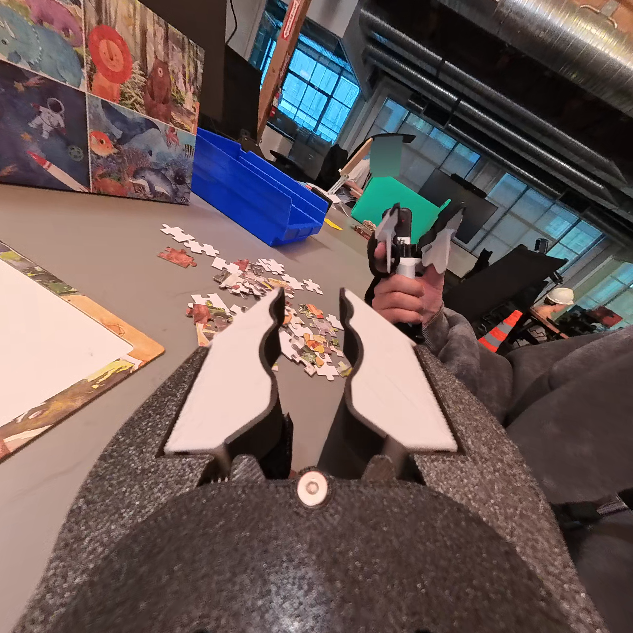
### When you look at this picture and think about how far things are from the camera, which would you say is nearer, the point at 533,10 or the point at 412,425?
The point at 412,425.

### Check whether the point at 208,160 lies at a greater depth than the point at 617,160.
No.

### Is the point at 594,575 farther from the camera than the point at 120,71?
No.

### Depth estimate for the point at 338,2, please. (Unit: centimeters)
380.6 centimeters.

